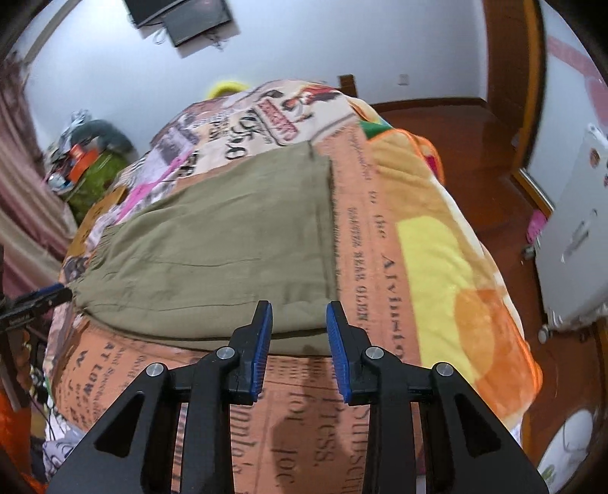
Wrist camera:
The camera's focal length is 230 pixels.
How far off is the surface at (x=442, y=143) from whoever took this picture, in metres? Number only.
1.133

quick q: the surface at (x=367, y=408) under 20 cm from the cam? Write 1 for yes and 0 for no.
1

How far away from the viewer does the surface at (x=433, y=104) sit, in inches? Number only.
55.4

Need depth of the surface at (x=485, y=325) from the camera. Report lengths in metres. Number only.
0.170

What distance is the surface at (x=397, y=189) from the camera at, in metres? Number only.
0.288

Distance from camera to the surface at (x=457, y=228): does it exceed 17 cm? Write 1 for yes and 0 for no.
1

